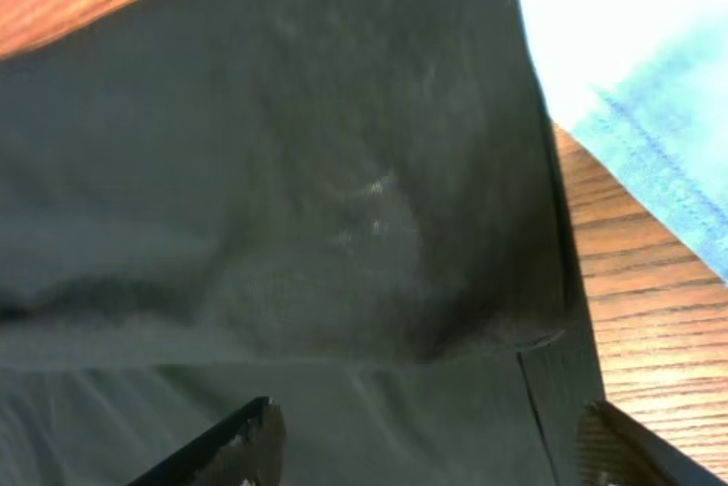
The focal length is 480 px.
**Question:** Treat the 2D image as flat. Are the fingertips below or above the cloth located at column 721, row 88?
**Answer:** below

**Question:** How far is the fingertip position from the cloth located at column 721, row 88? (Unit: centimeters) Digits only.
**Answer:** 13

